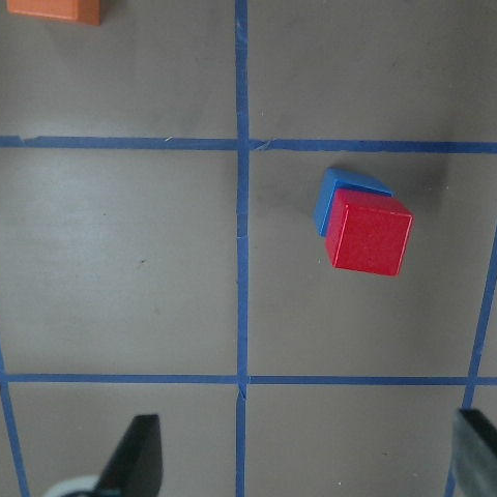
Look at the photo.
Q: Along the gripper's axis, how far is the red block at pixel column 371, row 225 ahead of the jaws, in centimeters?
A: Close to 18.7 cm.
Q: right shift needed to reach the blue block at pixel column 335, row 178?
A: yes
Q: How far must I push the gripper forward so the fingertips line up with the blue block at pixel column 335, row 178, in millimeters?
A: Looks like 231 mm.
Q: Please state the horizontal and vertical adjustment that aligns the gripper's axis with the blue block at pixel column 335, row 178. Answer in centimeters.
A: Move 4.1 cm right and 8.8 cm up.
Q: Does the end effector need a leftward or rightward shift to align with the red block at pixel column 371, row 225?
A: Right, that's it.
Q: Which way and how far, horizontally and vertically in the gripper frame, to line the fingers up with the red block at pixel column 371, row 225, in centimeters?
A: Shift 6.0 cm right and 5.4 cm up.
